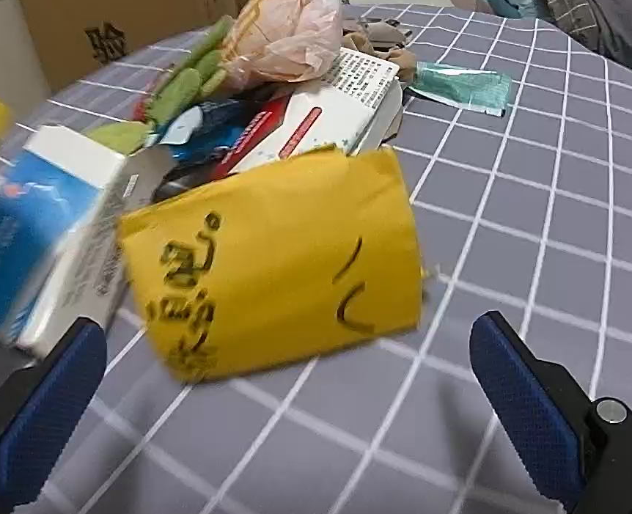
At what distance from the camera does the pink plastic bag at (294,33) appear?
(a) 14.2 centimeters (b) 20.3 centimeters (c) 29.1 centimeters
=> b
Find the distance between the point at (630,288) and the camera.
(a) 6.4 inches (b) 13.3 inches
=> a
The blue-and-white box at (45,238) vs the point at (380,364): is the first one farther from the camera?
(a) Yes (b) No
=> a
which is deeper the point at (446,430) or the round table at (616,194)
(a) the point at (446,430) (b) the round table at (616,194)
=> b
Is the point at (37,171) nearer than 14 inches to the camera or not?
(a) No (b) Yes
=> b
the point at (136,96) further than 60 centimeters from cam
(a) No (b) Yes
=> a
